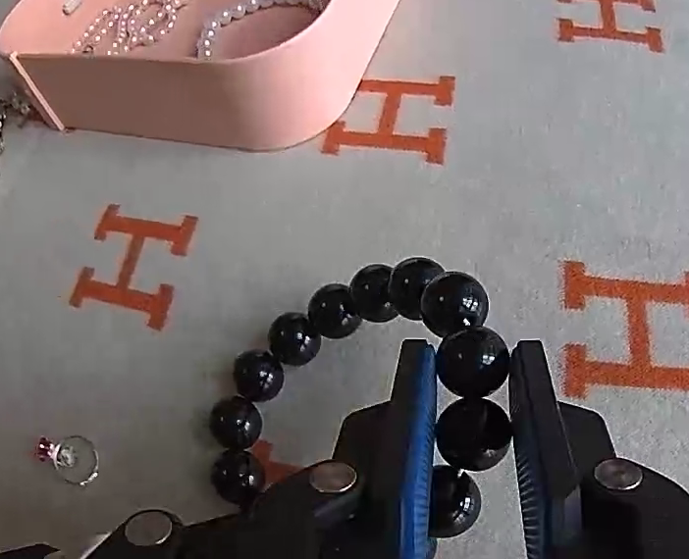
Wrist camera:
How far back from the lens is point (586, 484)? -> 7.5 cm
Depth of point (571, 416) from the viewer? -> 9.0 cm
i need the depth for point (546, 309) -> 17.4 cm
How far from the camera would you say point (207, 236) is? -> 21.4 cm
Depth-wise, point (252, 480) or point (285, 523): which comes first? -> Point (285, 523)
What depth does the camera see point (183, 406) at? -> 18.4 cm
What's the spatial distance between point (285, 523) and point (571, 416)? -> 4.8 cm
